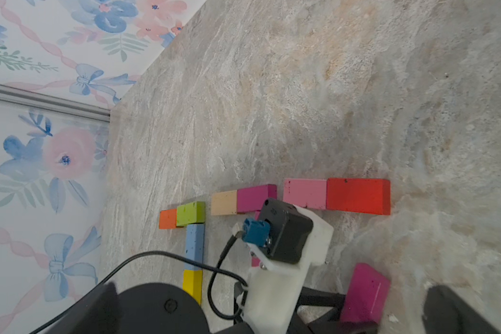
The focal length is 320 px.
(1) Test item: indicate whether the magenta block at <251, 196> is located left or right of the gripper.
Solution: Going by the photo, left.
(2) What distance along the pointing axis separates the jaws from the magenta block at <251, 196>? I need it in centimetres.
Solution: Roughly 26.7 cm.
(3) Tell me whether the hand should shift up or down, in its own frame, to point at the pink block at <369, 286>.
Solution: It's down in the gripper's frame.
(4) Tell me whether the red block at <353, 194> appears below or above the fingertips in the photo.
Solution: In the photo, the red block at <353, 194> is above the fingertips.
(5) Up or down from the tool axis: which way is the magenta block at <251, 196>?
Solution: Move down.
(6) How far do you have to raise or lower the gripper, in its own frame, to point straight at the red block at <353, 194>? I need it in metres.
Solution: Shift 0.110 m down.
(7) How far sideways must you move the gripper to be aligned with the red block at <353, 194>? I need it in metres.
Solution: About 0.070 m to the right.
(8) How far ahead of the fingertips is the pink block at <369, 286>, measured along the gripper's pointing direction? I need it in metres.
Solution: 0.128 m ahead.
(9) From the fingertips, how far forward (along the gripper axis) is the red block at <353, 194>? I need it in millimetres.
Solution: Still 185 mm.
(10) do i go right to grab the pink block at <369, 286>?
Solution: Yes.
